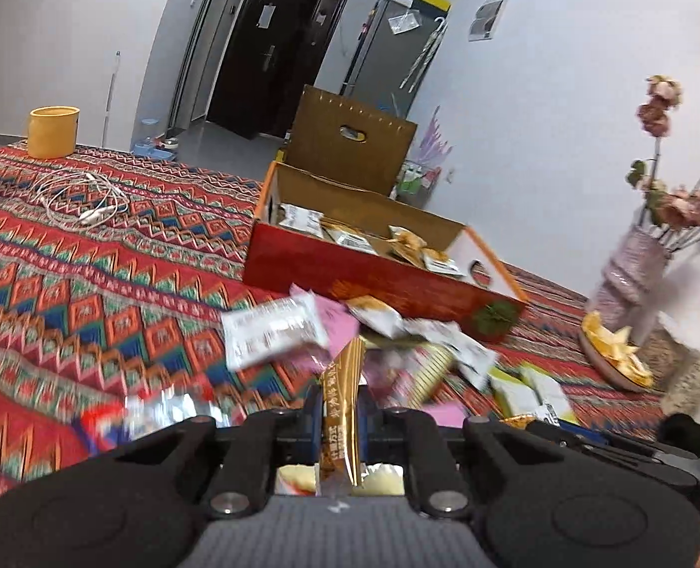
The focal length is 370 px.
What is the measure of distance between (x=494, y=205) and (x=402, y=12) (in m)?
2.058

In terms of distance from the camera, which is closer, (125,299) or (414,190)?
(125,299)

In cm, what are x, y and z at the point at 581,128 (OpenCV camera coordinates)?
(81.3, -55.7, 104.4)

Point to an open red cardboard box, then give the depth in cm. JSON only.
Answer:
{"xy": [368, 280], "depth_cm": 37.3}

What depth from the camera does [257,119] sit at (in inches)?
157.87

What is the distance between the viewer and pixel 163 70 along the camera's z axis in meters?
2.331

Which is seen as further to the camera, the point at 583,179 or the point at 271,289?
the point at 583,179

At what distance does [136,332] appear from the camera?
256 millimetres

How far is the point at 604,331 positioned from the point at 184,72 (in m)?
3.698

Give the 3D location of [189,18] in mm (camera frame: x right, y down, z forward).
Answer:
(-1316, -2257, 2318)

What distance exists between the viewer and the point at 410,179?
6.479ft

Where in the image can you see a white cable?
(84,200)

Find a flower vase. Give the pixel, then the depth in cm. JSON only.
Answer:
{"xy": [633, 275], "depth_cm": 63.0}

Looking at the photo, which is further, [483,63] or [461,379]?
[483,63]

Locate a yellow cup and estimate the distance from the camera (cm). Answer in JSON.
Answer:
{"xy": [53, 131], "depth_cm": 42.7}

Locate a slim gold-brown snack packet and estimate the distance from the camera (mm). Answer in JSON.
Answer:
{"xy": [344, 369], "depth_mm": 133}

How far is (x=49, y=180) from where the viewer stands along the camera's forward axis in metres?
0.386

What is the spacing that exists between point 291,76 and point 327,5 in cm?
105.6

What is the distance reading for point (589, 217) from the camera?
97.2 centimetres

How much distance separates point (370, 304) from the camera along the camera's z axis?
33.9cm

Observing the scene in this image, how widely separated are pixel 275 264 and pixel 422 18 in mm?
3058

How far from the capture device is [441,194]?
2.004 metres
